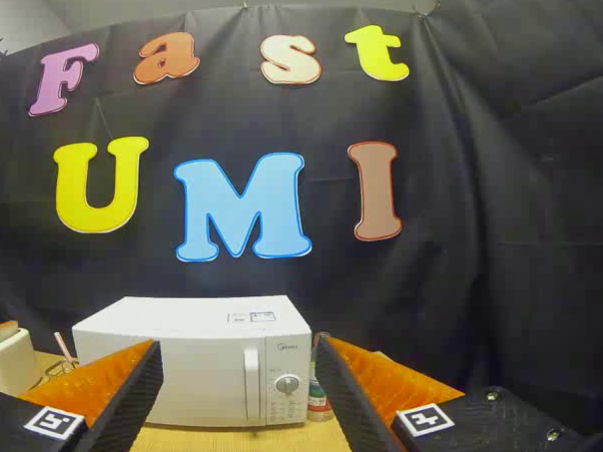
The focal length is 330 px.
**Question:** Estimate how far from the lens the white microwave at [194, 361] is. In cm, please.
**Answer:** approx. 44.2 centimeters

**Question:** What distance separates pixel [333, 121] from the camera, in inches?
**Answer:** approx. 34.5 inches

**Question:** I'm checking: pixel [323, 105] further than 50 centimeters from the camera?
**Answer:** yes

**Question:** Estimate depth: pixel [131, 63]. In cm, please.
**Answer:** approx. 84.1 centimeters

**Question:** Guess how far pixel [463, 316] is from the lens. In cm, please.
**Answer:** approx. 82.1 centimeters

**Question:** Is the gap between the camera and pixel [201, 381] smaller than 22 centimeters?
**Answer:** no

